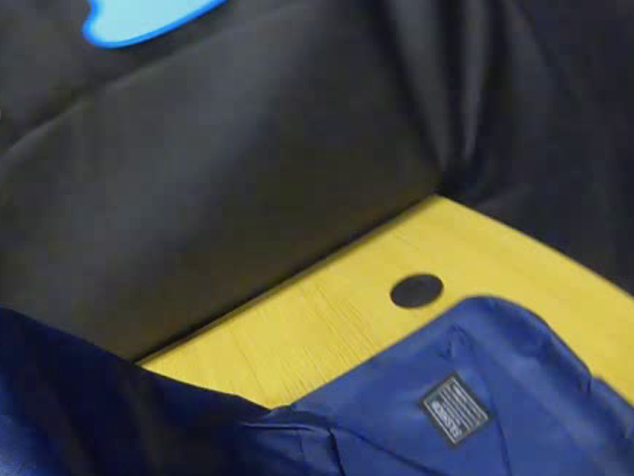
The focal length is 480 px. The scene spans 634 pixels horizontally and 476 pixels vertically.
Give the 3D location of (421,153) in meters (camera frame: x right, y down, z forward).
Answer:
(0.148, -0.130, 0.615)

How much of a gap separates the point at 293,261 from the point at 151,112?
0.870 feet

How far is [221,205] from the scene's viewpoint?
49.8 cm

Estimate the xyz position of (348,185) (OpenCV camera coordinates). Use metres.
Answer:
(0.042, -0.073, 0.576)

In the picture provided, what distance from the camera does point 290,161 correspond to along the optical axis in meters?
0.522

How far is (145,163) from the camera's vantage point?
1.445ft

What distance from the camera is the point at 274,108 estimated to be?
1.607ft

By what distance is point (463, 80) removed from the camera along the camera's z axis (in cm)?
58.5

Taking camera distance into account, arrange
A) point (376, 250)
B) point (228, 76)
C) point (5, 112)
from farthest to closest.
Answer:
point (376, 250) → point (228, 76) → point (5, 112)

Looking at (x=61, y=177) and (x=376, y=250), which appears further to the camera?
(x=376, y=250)

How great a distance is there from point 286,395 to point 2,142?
1.246ft

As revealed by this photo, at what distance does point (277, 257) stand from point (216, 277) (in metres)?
0.081

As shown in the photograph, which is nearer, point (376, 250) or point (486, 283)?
point (486, 283)

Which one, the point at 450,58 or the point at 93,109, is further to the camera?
the point at 450,58

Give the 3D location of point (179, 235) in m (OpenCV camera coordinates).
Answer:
(-0.147, -0.003, 0.485)

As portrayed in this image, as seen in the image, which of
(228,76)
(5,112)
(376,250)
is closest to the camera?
(5,112)

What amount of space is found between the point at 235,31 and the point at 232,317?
0.370 meters

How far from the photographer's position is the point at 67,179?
40.4 centimetres

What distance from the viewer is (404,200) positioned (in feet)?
2.089

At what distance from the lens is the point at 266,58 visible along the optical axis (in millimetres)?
467

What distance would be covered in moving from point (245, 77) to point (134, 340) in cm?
36.8

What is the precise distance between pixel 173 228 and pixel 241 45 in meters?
0.238

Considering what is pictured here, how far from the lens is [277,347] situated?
47.1cm
